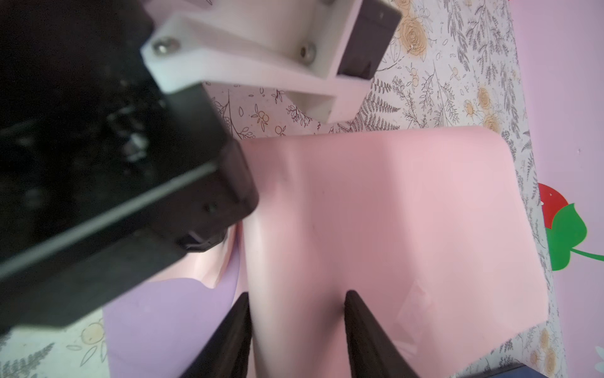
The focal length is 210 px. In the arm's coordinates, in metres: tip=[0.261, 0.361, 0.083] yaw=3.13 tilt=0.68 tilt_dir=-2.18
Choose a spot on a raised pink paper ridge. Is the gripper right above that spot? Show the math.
Raised pink paper ridge: pixel (294, 249)
Where the gripper would land: (296, 305)
Error right in the image ≈ -0.002 m
Error up in the image ≈ 0.024 m
Image right, in the arm's axes = (cos(yaw), sin(yaw)) = (cos(3.13), sin(3.13)) = (-1.000, 0.012)
Image up, in the arm's axes = (-sin(yaw), cos(yaw)) = (-0.012, -1.000)
Move = error right × image right + error up × image up = -0.002 × (-1.000, 0.012) + 0.024 × (-0.012, -1.000) = (0.002, -0.024) m
New position = tip + move = (0.261, 0.361) + (0.002, -0.024) = (0.263, 0.337) m
Length of the move = √(0.002² + (-0.024)²) = 0.024 m
Lined up (within 0.02 m)? 0.024 ≥ 0.02, so no
